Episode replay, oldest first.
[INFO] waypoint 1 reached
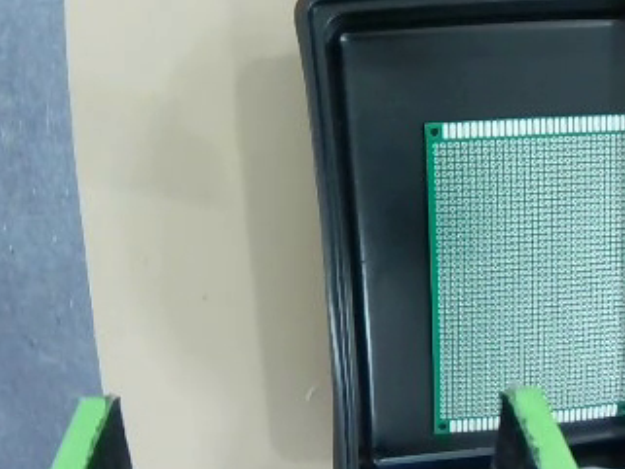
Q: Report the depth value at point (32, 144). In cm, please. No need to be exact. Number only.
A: 114
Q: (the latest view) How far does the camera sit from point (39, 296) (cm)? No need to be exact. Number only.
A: 120
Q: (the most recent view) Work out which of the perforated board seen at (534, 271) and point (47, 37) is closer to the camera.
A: perforated board seen at (534, 271)
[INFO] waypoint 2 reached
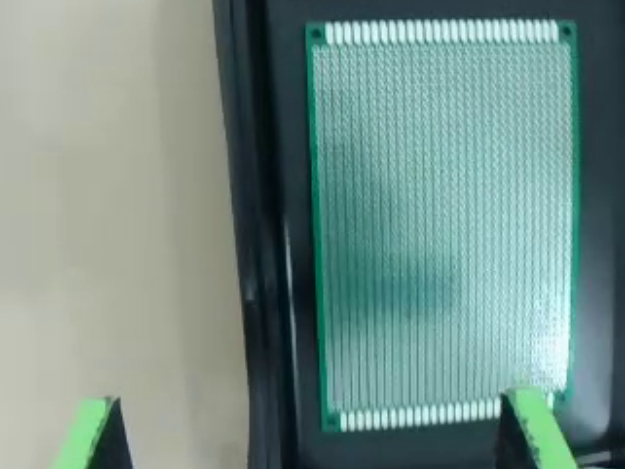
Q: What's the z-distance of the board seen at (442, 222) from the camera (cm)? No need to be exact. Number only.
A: 20
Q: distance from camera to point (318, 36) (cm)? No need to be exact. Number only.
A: 19
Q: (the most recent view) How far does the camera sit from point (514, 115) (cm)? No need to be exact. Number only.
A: 19
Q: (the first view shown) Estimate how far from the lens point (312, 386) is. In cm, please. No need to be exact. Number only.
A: 26
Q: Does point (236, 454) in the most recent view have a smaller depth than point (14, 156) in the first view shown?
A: Yes.
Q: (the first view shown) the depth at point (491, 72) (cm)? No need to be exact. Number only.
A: 23
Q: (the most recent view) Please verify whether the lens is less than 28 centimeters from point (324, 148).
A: Yes.
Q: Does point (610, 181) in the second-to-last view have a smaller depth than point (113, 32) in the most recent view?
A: No.
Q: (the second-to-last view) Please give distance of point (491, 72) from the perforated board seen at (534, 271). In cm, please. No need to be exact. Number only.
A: 7
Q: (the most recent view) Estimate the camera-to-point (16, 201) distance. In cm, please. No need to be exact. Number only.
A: 20
